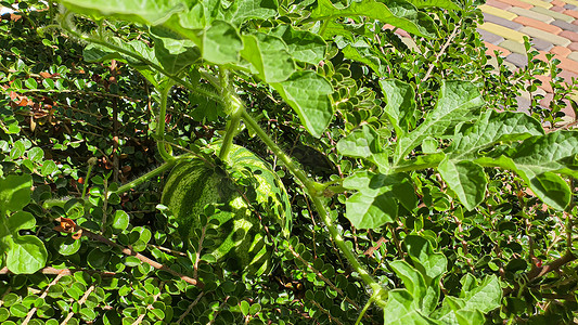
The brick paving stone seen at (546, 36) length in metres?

approximately 0.18m

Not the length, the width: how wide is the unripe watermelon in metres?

approximately 0.14m

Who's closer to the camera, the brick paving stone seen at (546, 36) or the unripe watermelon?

the unripe watermelon

